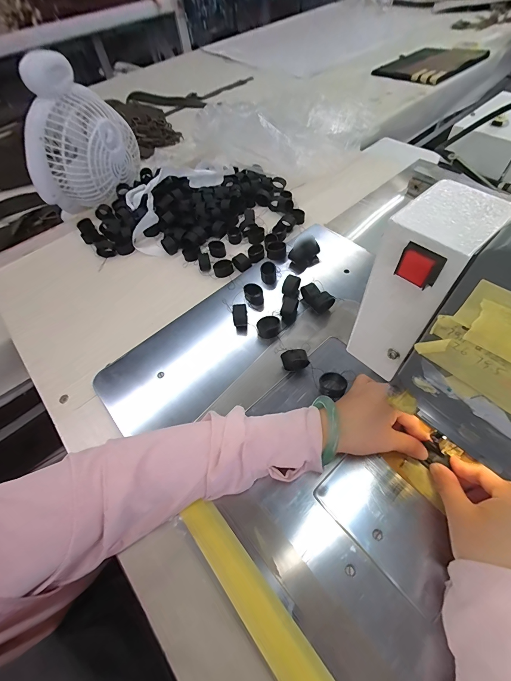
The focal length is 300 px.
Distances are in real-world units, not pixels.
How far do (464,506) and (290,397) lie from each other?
18.9 centimetres

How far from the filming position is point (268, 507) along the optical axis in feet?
0.995

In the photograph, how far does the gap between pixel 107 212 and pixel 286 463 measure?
2.018 feet

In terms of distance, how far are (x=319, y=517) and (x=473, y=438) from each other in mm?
171

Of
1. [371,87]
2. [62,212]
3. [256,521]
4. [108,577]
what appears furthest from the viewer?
[371,87]

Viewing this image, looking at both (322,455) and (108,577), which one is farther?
(108,577)

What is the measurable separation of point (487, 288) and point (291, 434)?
198 mm

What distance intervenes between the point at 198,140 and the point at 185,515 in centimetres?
85.9

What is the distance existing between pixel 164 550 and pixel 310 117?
2.888ft

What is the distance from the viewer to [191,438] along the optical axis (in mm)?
280

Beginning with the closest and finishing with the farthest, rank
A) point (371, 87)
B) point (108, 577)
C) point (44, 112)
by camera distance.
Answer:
point (108, 577), point (44, 112), point (371, 87)

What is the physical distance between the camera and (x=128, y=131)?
622mm

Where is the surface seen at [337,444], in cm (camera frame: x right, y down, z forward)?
(7.6, 9.7, 27.7)

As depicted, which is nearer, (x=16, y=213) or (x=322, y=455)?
(x=322, y=455)

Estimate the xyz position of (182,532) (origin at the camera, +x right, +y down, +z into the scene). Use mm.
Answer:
(-71, 187, 289)

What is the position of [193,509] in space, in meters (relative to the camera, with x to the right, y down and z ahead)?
(-0.062, 0.169, 0.297)

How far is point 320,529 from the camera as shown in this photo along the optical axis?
28.8 cm

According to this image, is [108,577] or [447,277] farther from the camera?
[108,577]

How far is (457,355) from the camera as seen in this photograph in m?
0.159

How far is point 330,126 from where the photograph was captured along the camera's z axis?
712 millimetres

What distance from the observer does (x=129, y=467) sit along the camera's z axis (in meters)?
0.261

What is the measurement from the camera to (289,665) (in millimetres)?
240

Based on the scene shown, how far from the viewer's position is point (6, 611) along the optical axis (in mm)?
203
